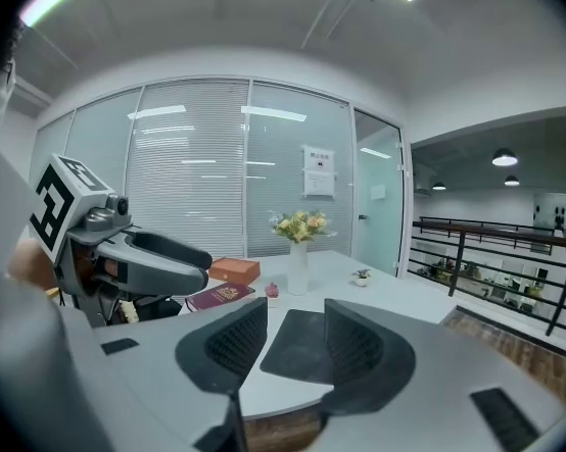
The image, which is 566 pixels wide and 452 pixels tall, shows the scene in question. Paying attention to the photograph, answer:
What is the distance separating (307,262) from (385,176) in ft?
6.338

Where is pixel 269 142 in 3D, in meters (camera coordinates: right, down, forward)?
(-0.131, -0.740, 1.261)

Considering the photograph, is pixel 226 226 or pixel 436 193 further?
pixel 436 193

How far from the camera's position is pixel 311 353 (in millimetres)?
321

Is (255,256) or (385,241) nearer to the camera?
(255,256)

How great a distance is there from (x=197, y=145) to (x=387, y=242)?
8.345 ft

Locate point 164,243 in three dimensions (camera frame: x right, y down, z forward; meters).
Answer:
(-0.149, 0.022, 0.170)

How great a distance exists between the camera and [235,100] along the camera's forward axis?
3.722 feet

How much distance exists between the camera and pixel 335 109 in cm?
137.6

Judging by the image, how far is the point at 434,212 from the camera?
3.141 meters

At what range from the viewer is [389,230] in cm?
191.3

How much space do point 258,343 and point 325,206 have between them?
4.830 feet

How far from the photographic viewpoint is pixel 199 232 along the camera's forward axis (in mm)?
1213

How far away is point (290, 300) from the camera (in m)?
0.582

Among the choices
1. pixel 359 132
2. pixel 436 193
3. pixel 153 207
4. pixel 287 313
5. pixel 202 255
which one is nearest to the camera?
pixel 202 255

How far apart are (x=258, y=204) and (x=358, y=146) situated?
139.3 centimetres

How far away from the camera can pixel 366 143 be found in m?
1.637

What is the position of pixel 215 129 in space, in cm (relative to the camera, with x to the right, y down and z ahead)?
(-59.1, -82.0, 113.6)

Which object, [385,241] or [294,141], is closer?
[294,141]

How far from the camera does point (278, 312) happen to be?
50.7 cm

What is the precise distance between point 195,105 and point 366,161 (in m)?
1.950

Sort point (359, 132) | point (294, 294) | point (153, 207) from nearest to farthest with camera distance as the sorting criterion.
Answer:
point (294, 294) → point (153, 207) → point (359, 132)

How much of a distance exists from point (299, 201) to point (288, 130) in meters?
0.683
